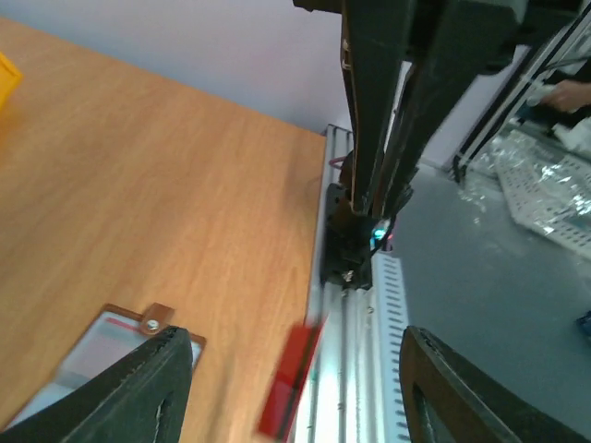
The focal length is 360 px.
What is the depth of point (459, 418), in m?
0.063
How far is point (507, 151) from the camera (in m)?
0.739
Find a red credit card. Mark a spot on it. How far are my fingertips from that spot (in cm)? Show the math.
Where the fingertips would meet: at (295, 346), depth ≈ 9.5 cm
Red credit card: at (278, 415), depth ≈ 32.4 cm
Forward = object depth − fingertip depth = 32.4 − 9.5 = 22.9 cm
Right of the fingertips ≈ -1.3 cm
Down from the fingertips ≈ 14.4 cm
Total distance = √(forward² + right² + down²) = √(22.9² + (-1.3)² + 14.4²) = 27.1 cm
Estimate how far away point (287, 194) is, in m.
0.551
